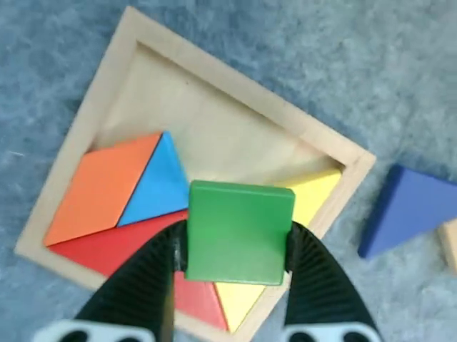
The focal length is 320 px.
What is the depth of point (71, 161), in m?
0.139
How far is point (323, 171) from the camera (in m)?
0.148
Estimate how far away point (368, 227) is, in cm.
16.0
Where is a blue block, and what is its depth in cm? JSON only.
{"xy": [416, 202], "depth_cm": 14.8}
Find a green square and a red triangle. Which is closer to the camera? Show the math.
Green square: at (240, 222), depth ≈ 11.1 cm
Red triangle: at (102, 251), depth ≈ 14.9 cm
Depths: 11.1 < 14.9
Closer: green square
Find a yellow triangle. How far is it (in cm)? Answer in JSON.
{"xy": [238, 297], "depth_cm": 15.9}
